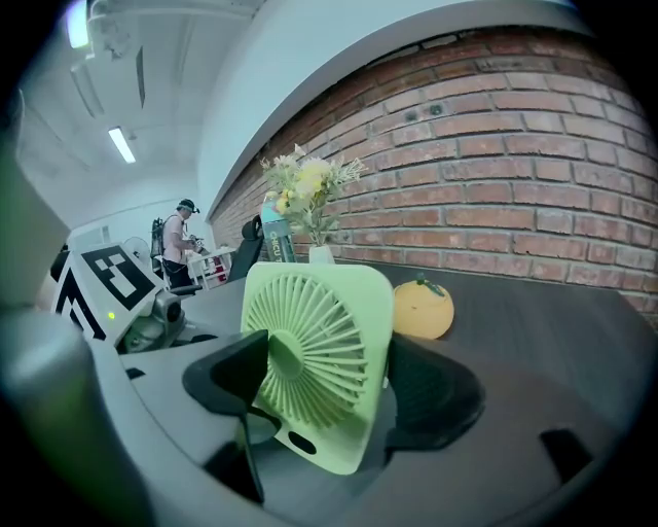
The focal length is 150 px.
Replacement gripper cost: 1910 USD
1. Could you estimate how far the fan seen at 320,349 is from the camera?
3.2 in
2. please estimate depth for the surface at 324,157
22.0 in
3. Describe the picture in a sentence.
A fisheye view of a black gripper around a small green fan on a dark table, with a round orange-yellow object, a vase of flowers and a brick wall behind it, and a person standing in the background.
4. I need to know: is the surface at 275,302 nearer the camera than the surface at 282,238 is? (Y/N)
Y
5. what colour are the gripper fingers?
Black
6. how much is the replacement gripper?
The replacement gripper costs 1910 USD.
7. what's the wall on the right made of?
Red brick
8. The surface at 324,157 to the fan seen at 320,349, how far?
25.8 in
